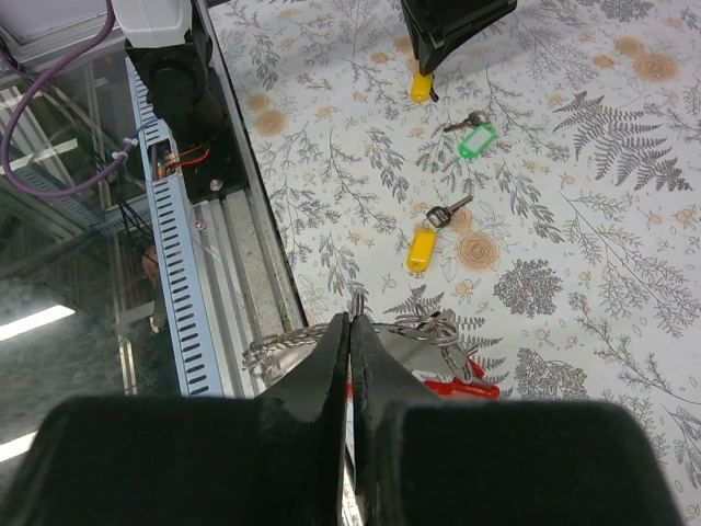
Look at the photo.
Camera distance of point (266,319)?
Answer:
roughly 42.5 centimetres
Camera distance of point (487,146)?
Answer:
roughly 47.1 centimetres
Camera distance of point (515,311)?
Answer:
roughly 39.8 centimetres
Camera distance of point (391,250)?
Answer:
roughly 43.7 centimetres
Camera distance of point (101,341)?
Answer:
roughly 48.6 centimetres
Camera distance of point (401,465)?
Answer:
roughly 3.2 centimetres
